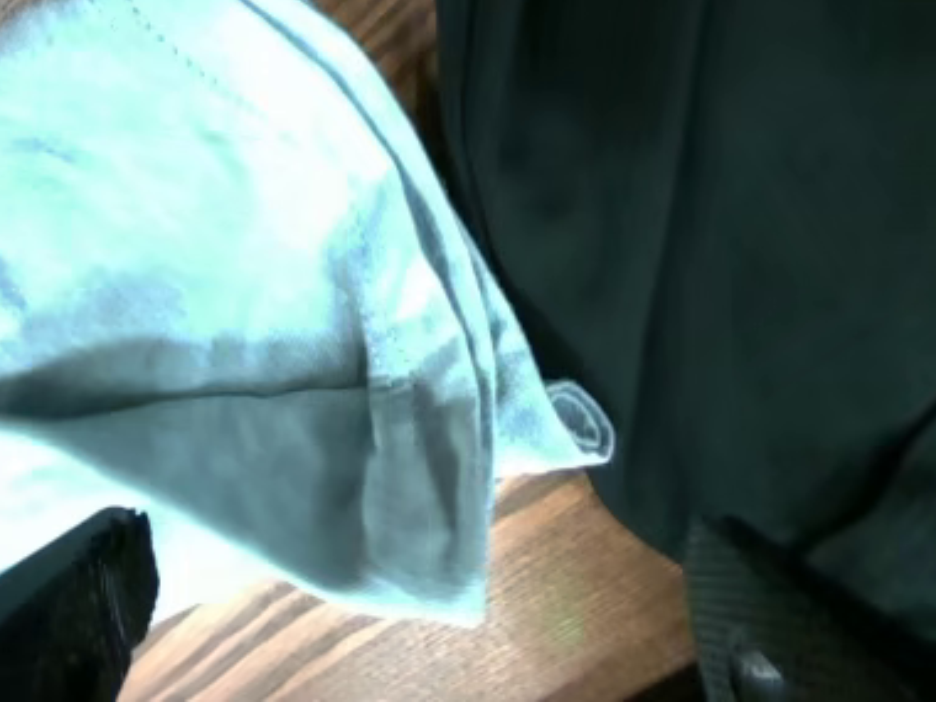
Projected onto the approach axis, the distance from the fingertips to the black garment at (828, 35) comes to 8.9 cm.
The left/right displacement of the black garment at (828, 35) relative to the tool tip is 8.0 cm to the right.
